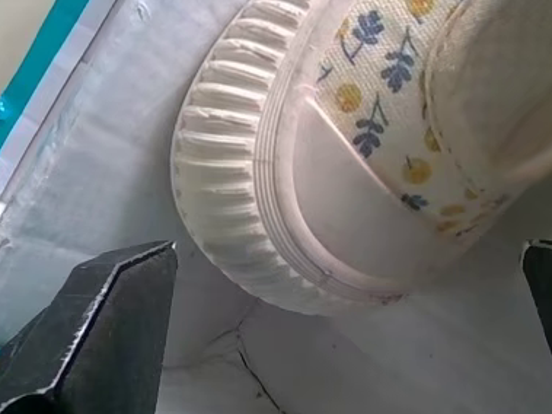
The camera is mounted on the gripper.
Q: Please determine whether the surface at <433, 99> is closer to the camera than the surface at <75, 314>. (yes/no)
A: no
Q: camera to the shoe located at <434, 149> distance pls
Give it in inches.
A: ~4.4in
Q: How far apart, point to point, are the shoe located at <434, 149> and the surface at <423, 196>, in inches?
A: ~0.4in
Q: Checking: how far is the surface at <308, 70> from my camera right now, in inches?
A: ~4.3in
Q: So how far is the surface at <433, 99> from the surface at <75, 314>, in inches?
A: ~2.9in
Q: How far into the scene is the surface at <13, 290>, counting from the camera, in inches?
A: ~4.9in
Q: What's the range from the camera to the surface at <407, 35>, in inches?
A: ~4.2in
